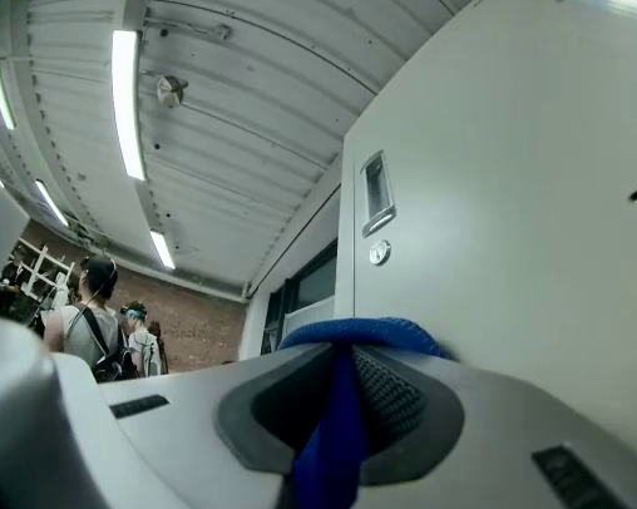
Point to a brick wall.

(196, 340)

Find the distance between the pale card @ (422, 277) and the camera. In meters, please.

no pale card visible

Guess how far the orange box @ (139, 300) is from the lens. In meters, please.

no orange box in this image

